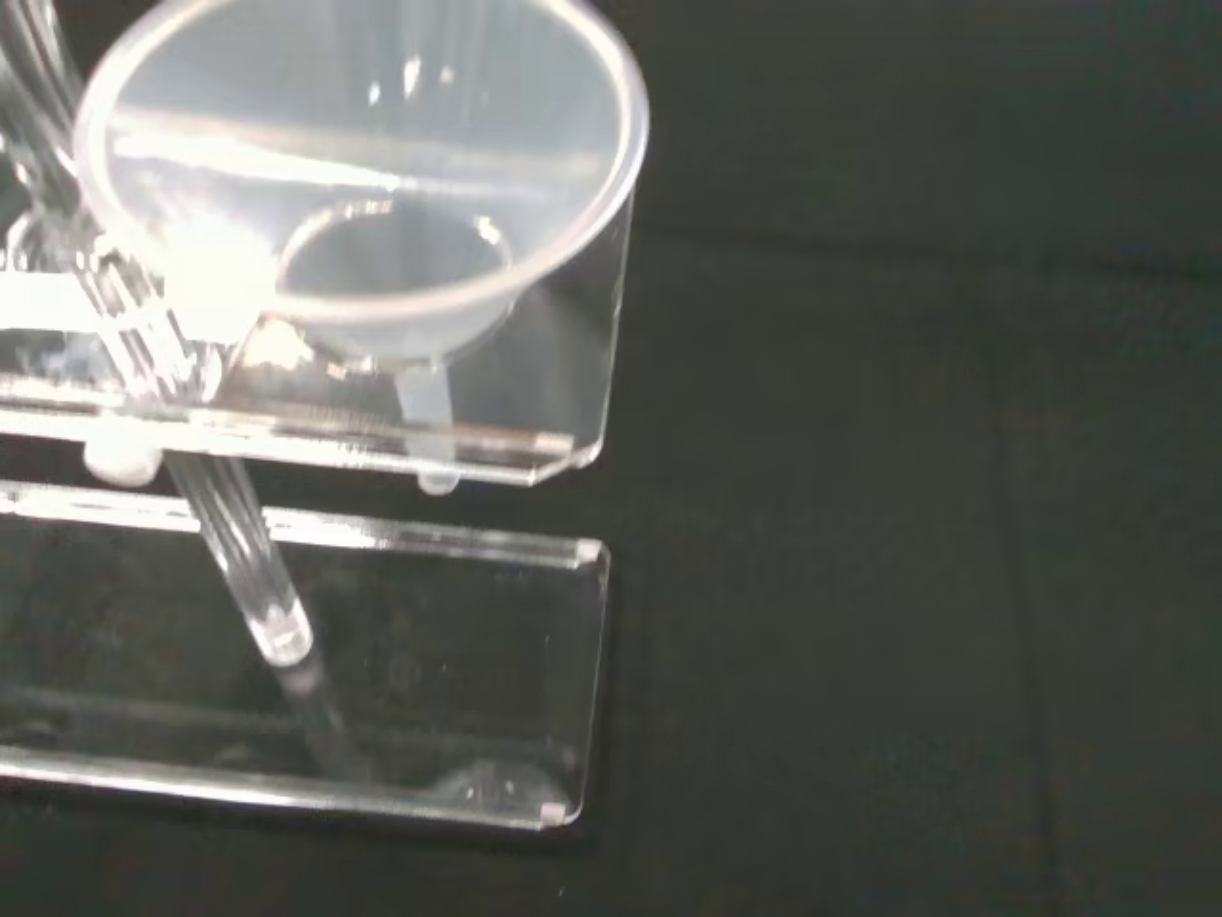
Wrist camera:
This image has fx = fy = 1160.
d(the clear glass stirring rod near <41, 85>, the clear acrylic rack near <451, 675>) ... 0.227 m
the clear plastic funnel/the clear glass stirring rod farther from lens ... the clear plastic funnel
